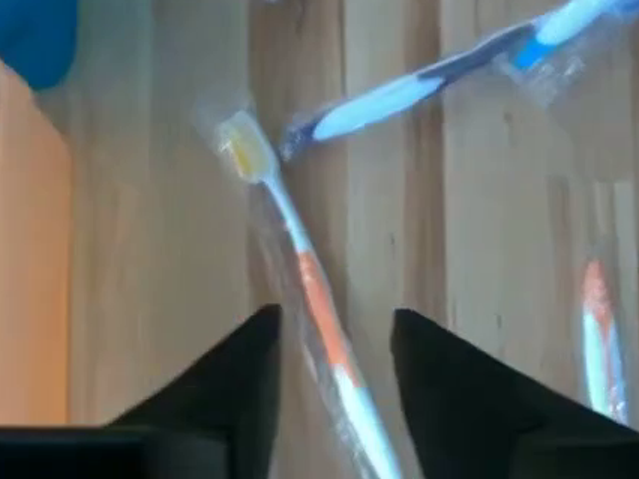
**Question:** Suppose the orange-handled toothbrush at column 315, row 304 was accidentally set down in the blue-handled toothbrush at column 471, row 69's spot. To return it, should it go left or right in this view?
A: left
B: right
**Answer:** A

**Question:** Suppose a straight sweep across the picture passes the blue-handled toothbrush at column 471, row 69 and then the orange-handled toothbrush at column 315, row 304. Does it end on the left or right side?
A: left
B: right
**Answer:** A

